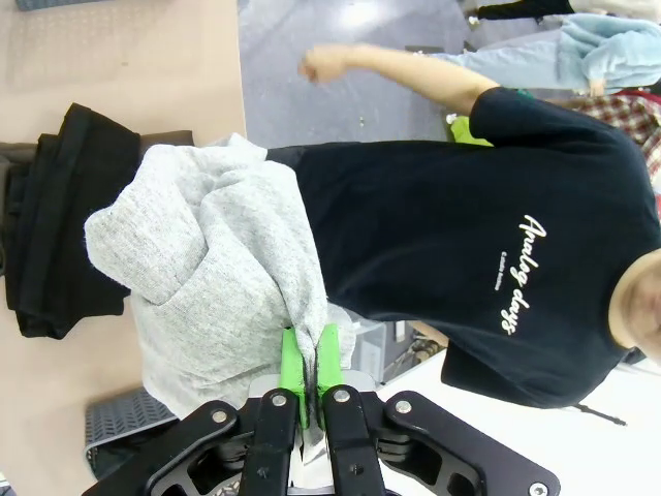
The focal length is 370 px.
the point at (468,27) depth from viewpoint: 225.0 centimetres.
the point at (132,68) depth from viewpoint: 45.6 centimetres.
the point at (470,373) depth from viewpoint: 48.8 centimetres.
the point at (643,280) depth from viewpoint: 30.0 centimetres.
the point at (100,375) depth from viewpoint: 49.6 centimetres.
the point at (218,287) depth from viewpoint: 14.4 centimetres.
